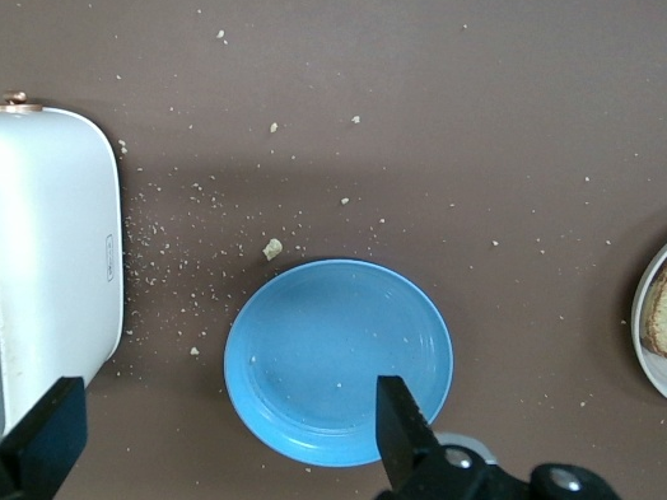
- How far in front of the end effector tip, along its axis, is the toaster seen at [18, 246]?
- 11.1cm forward.
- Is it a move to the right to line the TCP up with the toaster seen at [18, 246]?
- No.
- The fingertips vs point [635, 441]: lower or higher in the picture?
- Higher.
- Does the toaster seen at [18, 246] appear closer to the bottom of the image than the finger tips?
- No.
